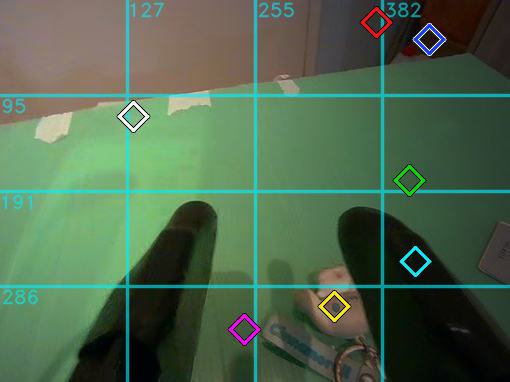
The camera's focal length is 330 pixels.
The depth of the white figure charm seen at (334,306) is 18.4 cm.
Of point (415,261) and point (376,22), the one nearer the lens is point (415,261).
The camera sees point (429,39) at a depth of 87.1 cm.
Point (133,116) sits 33.3 cm from the camera.
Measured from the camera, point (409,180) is 26.1 cm away.
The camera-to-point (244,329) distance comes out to 19.3 cm.
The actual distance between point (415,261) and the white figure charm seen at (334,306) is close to 12.7 cm.
